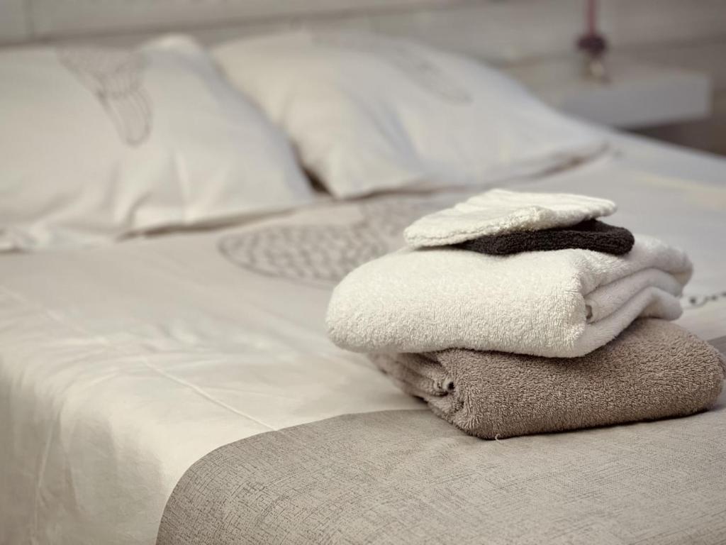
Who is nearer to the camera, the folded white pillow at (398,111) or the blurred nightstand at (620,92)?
The folded white pillow.
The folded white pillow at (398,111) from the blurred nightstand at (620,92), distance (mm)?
730mm.
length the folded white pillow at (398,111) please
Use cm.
63.0cm.
